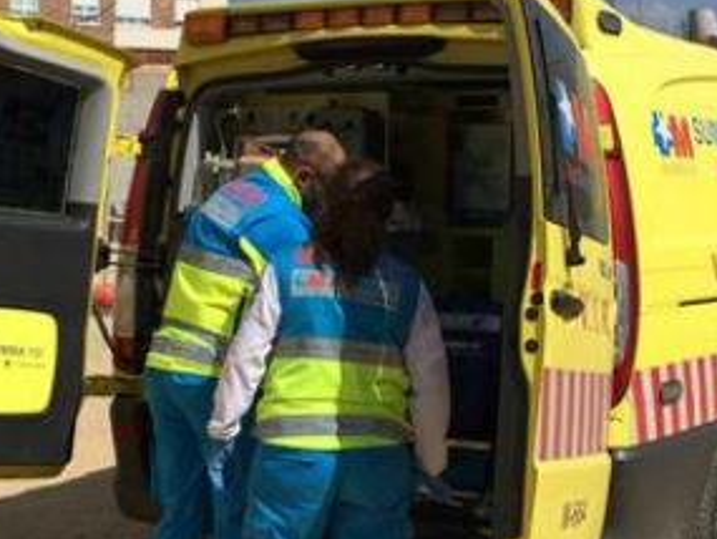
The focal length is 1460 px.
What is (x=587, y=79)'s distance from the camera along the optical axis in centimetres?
414

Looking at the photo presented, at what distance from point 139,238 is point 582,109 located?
6.13 feet

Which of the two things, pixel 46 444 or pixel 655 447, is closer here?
pixel 655 447

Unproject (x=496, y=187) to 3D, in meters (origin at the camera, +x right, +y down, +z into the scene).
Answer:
(0.54, -0.32, 5.75)

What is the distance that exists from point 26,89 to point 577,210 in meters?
2.15

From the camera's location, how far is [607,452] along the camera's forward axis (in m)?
4.16

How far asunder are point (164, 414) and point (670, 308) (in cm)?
158

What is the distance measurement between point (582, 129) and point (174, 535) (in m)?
1.80

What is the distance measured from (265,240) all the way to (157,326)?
1228mm

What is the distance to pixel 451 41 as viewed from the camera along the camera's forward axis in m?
4.47

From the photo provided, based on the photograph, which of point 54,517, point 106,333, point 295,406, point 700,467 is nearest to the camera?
point 295,406

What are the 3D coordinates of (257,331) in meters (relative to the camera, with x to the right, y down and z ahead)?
(-0.27, 0.17, 3.97)

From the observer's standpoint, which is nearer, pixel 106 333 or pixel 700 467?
pixel 700 467

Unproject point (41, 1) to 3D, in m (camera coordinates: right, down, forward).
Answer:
(-14.15, -11.95, 65.72)

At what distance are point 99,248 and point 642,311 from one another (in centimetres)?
213

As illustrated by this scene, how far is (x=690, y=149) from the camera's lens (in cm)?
483

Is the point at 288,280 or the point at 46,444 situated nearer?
the point at 288,280

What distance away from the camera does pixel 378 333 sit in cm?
395

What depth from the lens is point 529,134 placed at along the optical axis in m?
3.74

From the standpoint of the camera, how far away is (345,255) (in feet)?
12.8

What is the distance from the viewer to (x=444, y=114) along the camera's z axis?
18.7 ft

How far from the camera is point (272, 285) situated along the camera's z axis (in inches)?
157

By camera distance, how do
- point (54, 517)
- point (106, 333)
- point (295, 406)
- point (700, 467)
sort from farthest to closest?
point (54, 517), point (106, 333), point (700, 467), point (295, 406)
